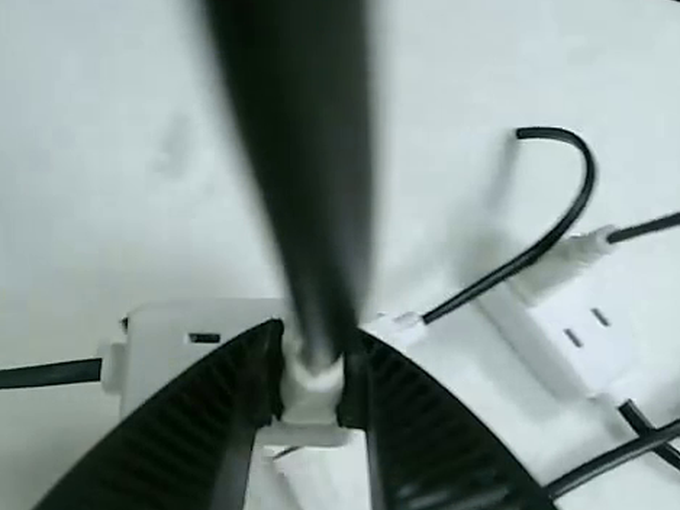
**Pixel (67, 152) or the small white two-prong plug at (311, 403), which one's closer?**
The small white two-prong plug at (311, 403).

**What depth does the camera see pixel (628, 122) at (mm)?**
267mm.

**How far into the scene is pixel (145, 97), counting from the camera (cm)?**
25.3cm.

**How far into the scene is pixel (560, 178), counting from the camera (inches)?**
10.0in.

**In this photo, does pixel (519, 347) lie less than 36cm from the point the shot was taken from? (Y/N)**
Y.

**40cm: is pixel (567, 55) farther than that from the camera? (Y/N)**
N.

